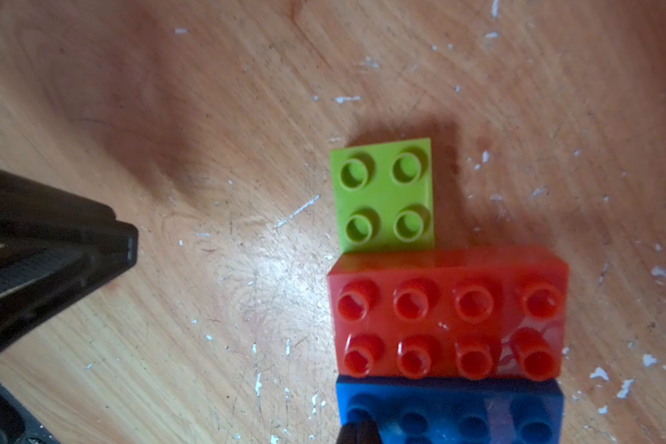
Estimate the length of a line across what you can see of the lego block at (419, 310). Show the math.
Actual size ~ 6.2 cm
Endpoints: (331, 309), (564, 314)
Size in pixels = sqrt((564 - 331)**2 + (314 - 309)**2) = 233 px
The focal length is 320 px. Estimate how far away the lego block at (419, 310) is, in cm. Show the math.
Distance = focal length * actual size / size in pixels = 320 * 6.2 / 233 = 8.5 cm
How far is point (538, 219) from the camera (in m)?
0.113
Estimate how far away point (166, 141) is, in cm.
13.0
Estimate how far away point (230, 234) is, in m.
0.136
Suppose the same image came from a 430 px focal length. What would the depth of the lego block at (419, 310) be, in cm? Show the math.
Distance = focal length * actual size / size in pixels = 430 * 6.2 / 233 = 11.4 cm
